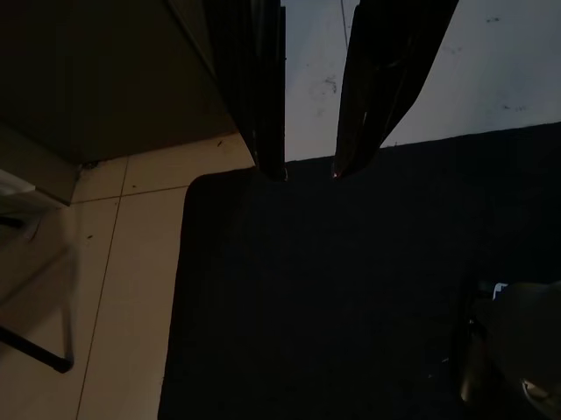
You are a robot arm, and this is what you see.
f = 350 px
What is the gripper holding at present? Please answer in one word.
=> Nothing
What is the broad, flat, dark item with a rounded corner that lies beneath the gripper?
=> It is a black mat.
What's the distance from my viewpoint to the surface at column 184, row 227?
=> 78.0 centimeters.
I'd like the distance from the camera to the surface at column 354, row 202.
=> 65.7 centimeters.
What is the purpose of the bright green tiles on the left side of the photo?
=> The tiles are beige, not green; they form the floor.
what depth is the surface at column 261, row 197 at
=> 73.6 centimeters.
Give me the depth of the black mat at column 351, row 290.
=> 59.9 centimeters.
